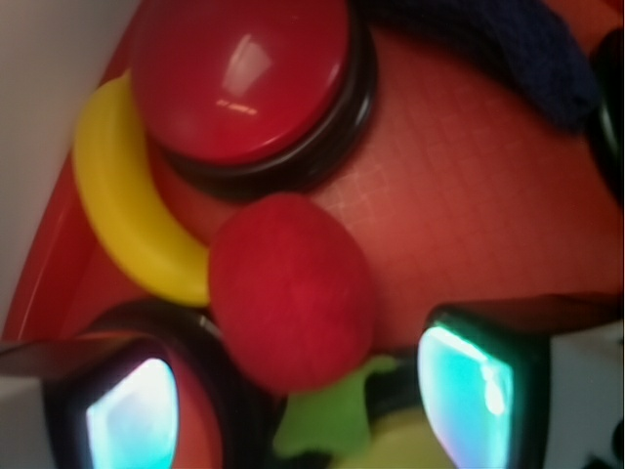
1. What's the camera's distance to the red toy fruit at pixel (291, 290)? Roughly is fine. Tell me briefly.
Roughly 0.08 m.
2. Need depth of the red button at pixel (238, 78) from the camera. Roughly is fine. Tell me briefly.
It's 0.09 m away.
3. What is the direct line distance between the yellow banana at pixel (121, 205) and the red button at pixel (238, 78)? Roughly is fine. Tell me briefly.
Around 0.06 m, point to point.
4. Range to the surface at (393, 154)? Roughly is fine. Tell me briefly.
Roughly 0.11 m from the viewpoint.
